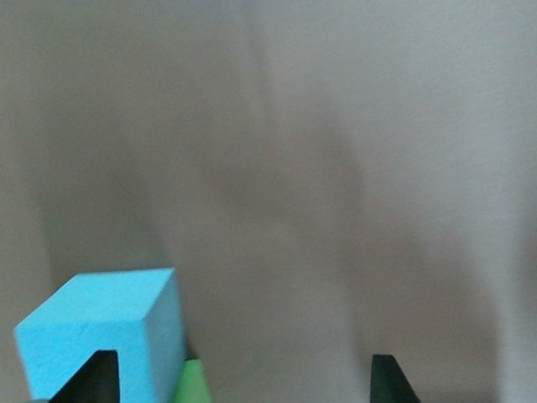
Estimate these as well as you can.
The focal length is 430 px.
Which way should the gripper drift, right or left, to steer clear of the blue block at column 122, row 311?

right

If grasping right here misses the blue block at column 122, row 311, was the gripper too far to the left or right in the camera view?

right

